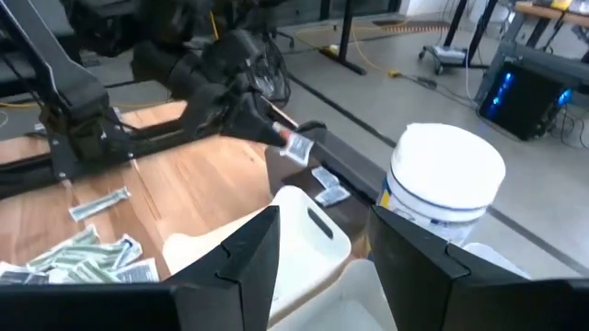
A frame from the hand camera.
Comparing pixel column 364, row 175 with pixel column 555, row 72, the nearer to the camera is pixel column 364, row 175.
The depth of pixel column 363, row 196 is 52.3cm.
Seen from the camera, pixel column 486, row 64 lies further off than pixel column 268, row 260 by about 291.3cm.
